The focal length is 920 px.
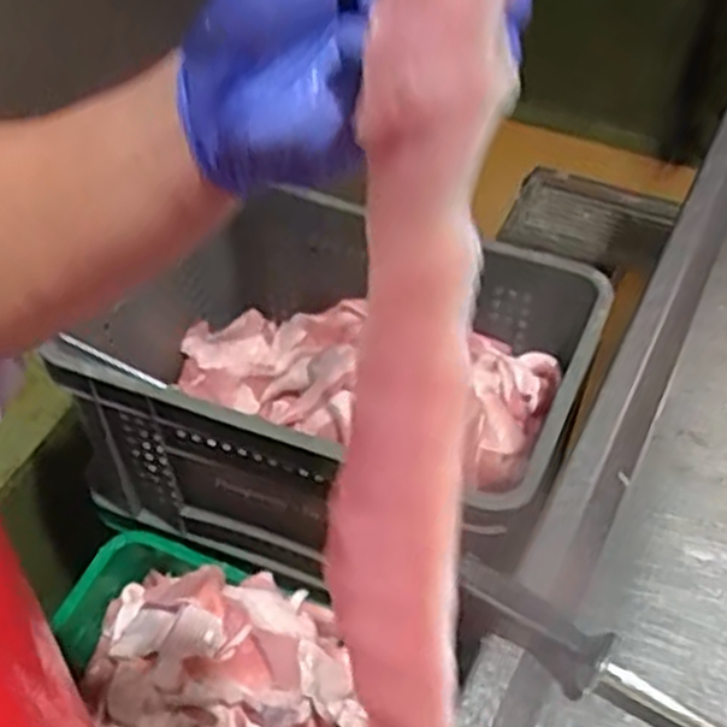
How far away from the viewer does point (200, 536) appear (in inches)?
41.81

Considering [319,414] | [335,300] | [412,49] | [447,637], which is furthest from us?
[335,300]

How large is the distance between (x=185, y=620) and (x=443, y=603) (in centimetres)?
70.5

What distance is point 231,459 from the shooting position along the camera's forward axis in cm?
94.7

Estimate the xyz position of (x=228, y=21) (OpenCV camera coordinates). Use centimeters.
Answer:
(-4.5, -11.2, 32.4)

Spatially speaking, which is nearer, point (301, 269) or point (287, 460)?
point (287, 460)

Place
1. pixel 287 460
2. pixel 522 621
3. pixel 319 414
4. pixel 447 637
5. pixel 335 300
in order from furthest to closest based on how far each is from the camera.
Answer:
pixel 335 300, pixel 319 414, pixel 287 460, pixel 522 621, pixel 447 637

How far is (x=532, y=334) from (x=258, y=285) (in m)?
0.368

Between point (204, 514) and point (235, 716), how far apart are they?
23.0 cm

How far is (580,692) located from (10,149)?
467mm

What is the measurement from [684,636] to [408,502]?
40.5cm

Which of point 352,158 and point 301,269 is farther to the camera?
point 301,269

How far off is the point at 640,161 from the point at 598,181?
0.120 meters

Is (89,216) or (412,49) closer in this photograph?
(412,49)

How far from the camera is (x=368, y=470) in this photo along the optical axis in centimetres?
34.8

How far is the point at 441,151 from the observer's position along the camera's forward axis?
0.288m

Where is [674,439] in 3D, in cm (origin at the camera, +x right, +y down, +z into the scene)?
(26.6, 6.6, 78.2)

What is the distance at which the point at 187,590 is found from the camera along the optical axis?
40.90 inches

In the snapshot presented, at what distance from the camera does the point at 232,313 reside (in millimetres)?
1290

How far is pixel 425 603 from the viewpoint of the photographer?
35.0cm

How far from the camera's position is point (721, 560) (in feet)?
2.292

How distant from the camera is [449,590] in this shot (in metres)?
0.344

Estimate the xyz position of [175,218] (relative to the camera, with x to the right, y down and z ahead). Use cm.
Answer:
(-7.3, -5.5, 36.9)
